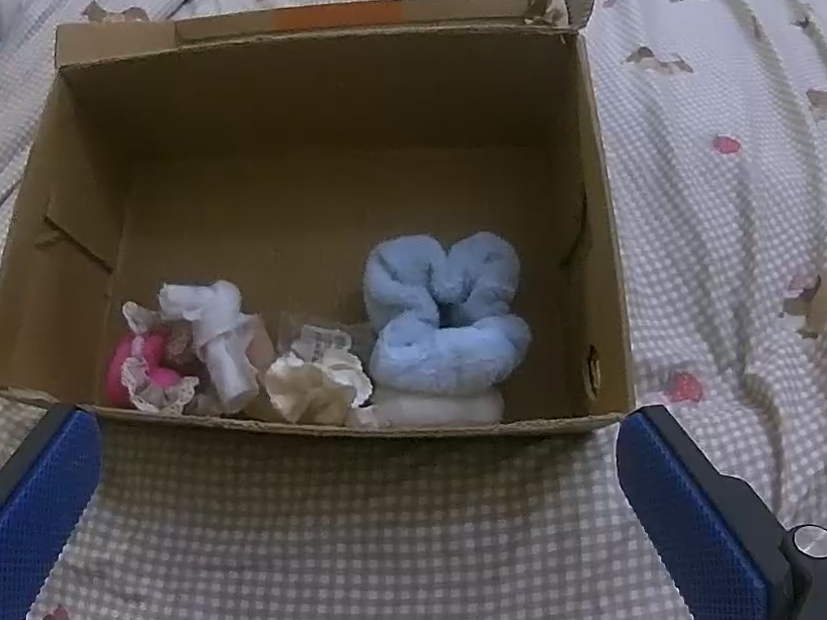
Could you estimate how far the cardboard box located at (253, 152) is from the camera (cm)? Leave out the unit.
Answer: 39.4
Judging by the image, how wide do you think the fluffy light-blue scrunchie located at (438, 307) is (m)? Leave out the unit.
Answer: 0.070
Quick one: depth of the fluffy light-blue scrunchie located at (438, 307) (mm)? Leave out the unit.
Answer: 315
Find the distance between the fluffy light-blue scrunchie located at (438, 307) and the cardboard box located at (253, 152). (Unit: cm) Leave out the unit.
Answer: 16.2
